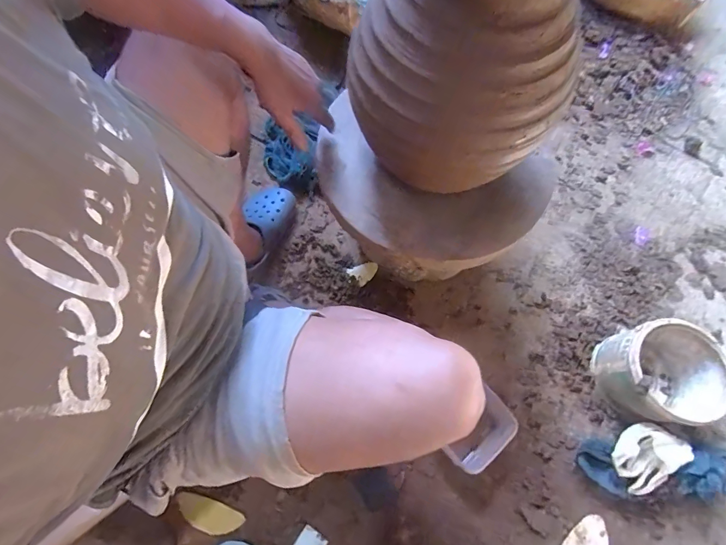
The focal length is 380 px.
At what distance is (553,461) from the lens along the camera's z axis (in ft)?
2.362

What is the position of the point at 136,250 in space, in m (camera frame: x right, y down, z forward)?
(-0.161, -0.016, 0.272)

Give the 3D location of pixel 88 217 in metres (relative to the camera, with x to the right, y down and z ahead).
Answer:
(-0.164, -0.033, 0.228)

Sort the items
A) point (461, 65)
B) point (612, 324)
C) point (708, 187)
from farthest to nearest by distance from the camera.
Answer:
point (708, 187) → point (612, 324) → point (461, 65)

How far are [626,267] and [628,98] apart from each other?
49.3 centimetres

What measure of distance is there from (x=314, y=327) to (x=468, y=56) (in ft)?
1.094

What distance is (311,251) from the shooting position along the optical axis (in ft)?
2.832

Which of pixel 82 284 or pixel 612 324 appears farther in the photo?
pixel 612 324

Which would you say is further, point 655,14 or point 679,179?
point 655,14

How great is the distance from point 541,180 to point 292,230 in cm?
51.5

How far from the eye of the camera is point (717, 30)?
1.123 meters

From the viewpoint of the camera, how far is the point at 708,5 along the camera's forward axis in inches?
43.10

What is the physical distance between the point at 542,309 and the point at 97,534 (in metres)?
0.936

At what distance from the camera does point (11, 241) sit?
0.603ft

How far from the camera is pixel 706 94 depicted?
1.049m

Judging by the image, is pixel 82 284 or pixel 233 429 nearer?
pixel 82 284

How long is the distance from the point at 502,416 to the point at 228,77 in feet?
2.277

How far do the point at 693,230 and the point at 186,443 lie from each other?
44.50 inches

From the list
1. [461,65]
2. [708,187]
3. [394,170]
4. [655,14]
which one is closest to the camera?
[461,65]

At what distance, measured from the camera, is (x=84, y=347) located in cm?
22.5

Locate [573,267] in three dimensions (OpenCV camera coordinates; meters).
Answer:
(0.481, -0.011, 0.873)

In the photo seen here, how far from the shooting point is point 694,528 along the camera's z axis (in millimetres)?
682

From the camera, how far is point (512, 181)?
0.637 m
